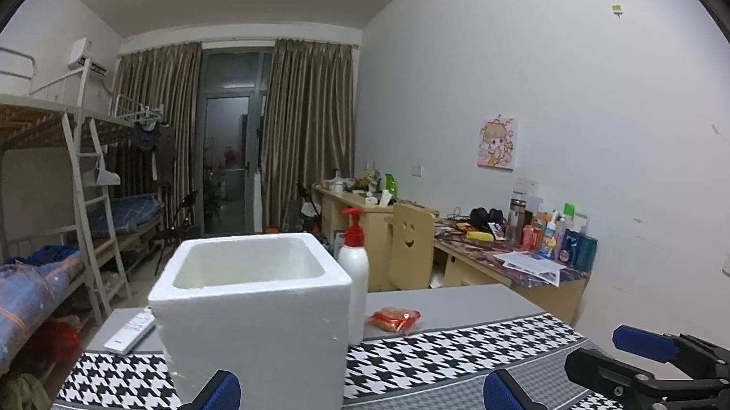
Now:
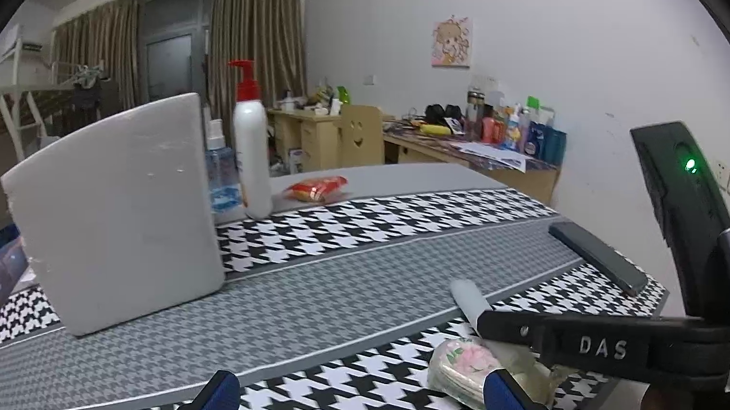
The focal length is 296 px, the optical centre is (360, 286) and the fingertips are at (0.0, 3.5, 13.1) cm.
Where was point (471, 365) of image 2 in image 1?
out of view
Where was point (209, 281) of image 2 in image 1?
[333, 408]
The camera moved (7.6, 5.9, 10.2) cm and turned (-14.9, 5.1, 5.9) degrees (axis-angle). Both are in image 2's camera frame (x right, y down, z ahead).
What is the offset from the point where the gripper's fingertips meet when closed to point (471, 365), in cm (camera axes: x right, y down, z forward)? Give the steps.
In image 1: out of view, so can't triangulate
Estimated depth ≈ 14.8 cm
Right of the camera ≈ 6.0 cm
Down from the camera ≈ 4.3 cm
From the fingertips = (right, down, depth) - fingertips = (6.0, 4.3, 14.8) - (0.0, 3.5, 13.1) = (6.0, 0.8, 1.7) cm
If I closed now, would that point be between the fingertips? no
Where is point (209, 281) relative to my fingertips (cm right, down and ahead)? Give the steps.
In image 1: (333, 408)
Lens distortion: too large to triangulate
Estimated depth ≈ 22.0 cm
Right of the camera ≈ -12.4 cm
Down from the camera ≈ -0.4 cm
From the fingertips = (right, down, depth) - fingertips = (-12.4, -0.4, 22.0) - (0.0, 3.5, 13.1) = (-12.4, -3.9, 8.9) cm
If I closed now, would that point be between the fingertips? no
